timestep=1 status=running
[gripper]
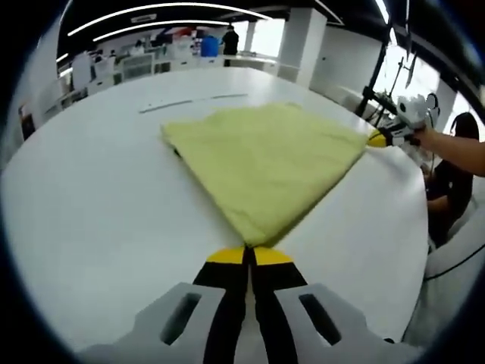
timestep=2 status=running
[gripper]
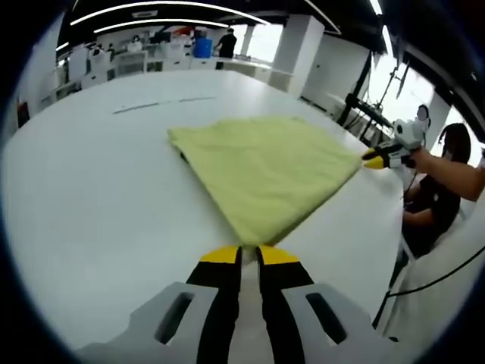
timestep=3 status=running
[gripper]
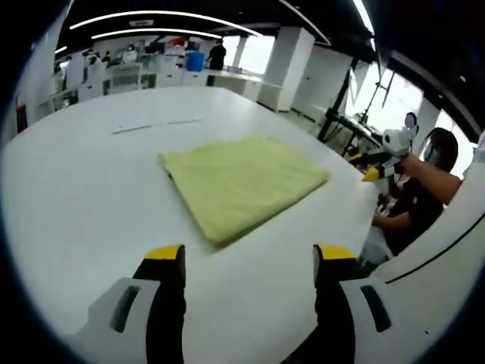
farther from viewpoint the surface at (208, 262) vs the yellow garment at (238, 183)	the yellow garment at (238, 183)
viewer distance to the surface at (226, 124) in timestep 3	511 mm
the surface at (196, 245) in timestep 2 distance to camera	128 mm
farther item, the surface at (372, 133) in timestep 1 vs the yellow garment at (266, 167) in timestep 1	the surface at (372, 133) in timestep 1
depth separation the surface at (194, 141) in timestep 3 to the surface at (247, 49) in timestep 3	4150 mm
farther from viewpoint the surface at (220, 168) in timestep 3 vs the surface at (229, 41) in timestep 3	the surface at (229, 41) in timestep 3
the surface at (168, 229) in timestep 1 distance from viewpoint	124 mm
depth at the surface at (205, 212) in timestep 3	230 mm
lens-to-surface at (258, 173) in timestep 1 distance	176 mm
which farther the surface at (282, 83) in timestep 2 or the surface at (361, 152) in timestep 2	the surface at (282, 83) in timestep 2
